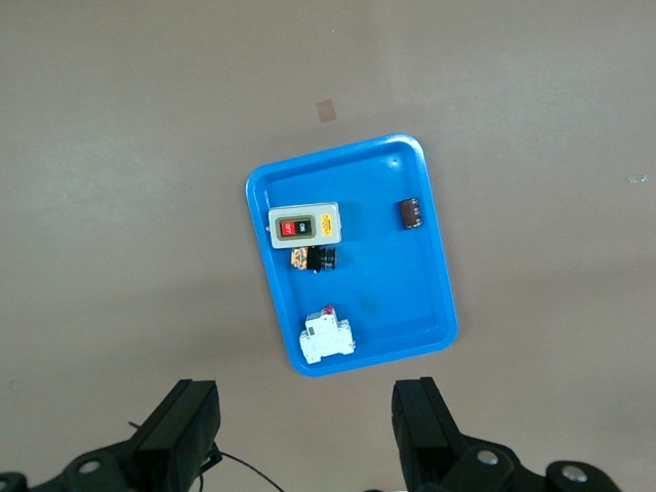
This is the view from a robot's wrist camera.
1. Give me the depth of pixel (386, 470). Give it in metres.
roughly 0.670 meters
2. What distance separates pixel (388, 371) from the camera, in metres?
roughly 0.643 meters
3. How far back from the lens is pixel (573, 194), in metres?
roughly 0.592 meters
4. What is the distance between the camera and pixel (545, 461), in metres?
roughly 0.659 meters
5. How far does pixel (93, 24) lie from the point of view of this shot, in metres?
roughly 0.574 meters
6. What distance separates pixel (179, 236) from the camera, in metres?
roughly 0.618 meters
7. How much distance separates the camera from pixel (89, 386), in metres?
roughly 0.661 meters
